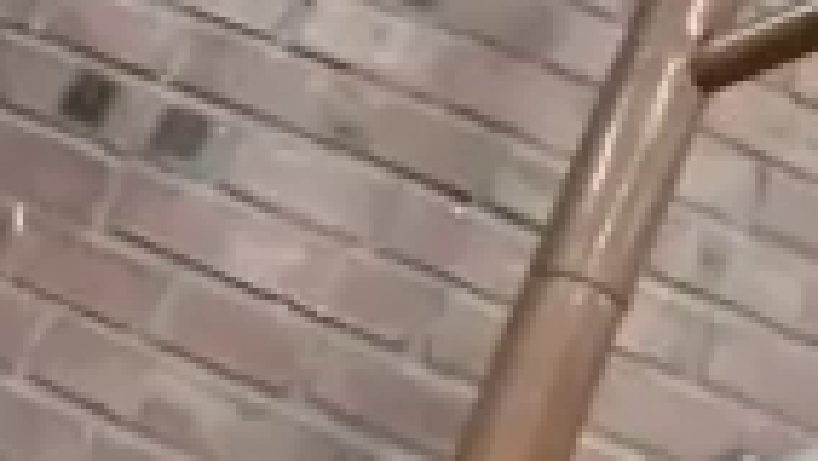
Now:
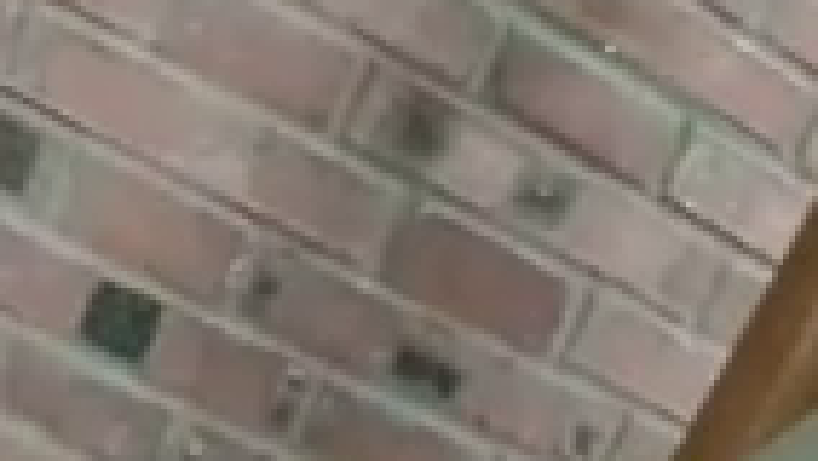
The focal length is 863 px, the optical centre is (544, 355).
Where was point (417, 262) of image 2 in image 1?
out of view
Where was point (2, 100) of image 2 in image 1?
out of view
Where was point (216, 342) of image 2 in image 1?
out of view
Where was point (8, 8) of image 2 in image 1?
out of view
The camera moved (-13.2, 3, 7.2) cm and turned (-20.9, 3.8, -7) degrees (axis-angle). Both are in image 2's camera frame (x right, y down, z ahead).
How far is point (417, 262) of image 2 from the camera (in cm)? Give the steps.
Match in image 1: out of view, so can't triangulate
Depth by eye: about 49.4 cm
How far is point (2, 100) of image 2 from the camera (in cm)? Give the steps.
Match in image 1: out of view, so can't triangulate
Depth by eye: about 43.1 cm
